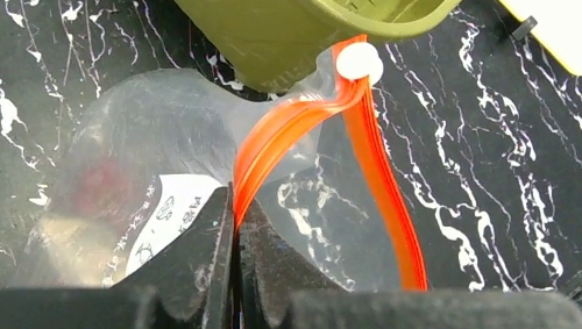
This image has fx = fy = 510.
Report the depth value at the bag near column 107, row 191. About 37.2 cm.
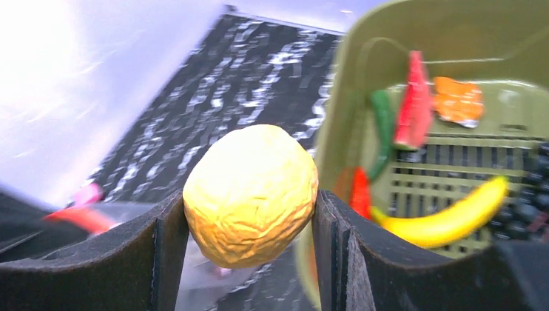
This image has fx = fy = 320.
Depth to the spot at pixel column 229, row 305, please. About 45.7 cm.
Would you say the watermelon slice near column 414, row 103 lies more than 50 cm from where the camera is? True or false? False.
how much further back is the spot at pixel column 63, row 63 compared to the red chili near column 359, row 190 About 18.8 cm.
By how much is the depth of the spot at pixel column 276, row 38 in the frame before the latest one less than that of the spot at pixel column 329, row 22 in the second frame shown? 29.4 cm.
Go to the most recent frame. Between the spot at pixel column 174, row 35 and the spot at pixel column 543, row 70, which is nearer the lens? The spot at pixel column 543, row 70.
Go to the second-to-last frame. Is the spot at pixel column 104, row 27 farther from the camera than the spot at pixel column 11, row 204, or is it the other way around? The spot at pixel column 104, row 27.
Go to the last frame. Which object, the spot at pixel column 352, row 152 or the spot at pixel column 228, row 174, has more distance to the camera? The spot at pixel column 352, row 152.
